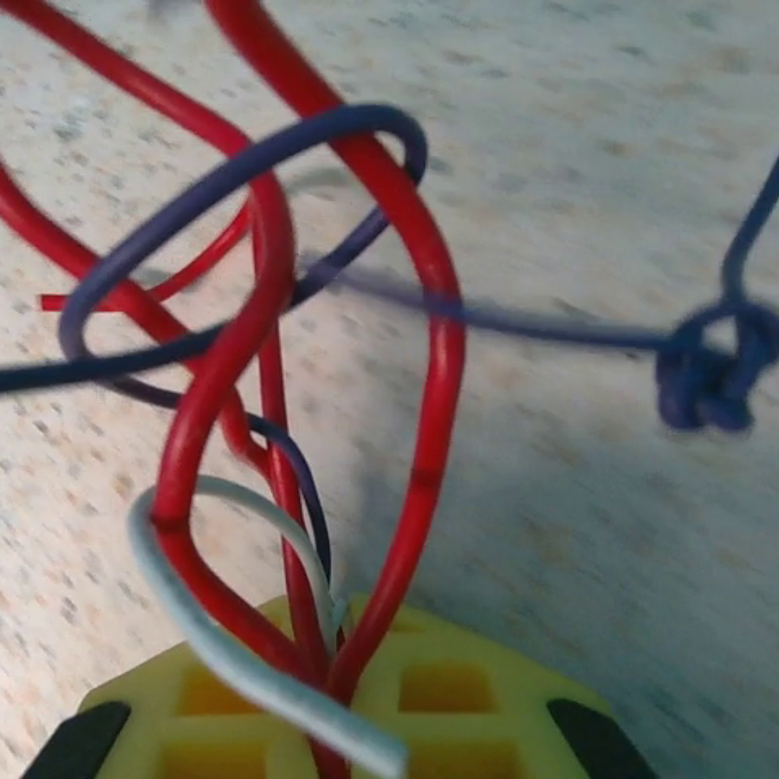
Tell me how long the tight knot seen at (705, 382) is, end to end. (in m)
0.020 m
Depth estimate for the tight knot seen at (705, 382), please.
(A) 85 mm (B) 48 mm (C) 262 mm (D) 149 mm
(A) 85 mm
